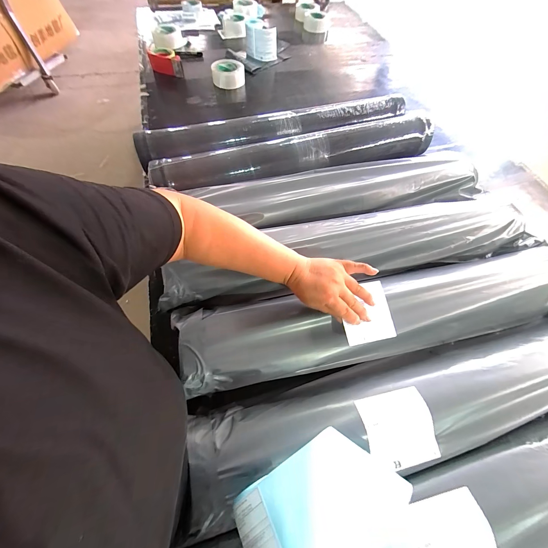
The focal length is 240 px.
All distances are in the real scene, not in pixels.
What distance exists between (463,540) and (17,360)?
0.50 meters

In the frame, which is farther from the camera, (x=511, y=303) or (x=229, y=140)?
(x=229, y=140)

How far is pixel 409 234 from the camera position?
49.8cm

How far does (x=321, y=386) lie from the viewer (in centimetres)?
41.3

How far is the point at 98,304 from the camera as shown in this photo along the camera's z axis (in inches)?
7.36

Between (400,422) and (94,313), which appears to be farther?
(400,422)

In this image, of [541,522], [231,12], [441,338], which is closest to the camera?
[541,522]

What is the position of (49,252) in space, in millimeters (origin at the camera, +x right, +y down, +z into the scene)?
(-155, -15, 164)

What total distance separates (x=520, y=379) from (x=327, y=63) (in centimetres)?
128.3

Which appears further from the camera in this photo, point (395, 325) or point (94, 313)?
point (395, 325)

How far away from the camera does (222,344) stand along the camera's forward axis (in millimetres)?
386

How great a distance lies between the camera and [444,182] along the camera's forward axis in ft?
1.98

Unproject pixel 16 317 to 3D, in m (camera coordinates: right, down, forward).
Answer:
(-0.151, 0.026, 0.140)

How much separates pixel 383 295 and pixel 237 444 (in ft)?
1.07

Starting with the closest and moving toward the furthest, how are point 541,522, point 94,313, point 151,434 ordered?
point 94,313
point 151,434
point 541,522

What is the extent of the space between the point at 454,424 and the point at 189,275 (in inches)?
19.08

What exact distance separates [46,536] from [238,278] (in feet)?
1.15

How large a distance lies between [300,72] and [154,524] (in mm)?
1338

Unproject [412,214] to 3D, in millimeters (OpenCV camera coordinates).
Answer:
(301, -130, 520)

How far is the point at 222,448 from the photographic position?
0.32 meters

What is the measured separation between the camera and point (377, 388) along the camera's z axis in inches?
14.91

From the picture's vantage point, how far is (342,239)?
480 mm

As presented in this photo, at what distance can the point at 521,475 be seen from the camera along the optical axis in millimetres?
324
